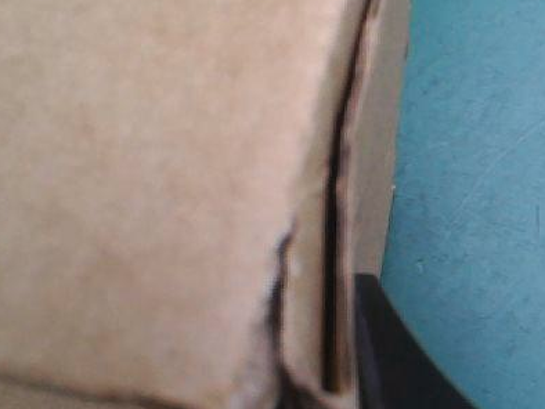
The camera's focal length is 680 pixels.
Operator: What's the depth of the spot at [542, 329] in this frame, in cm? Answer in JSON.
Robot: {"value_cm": 24.6}
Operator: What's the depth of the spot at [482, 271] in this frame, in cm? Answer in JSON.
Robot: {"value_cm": 25.4}
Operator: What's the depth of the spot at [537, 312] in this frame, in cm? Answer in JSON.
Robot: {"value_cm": 24.7}
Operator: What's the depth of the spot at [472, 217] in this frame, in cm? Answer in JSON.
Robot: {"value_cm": 25.8}
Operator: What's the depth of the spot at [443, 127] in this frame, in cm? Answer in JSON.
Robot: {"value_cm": 26.7}
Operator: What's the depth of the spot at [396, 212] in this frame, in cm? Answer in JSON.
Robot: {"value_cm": 26.5}
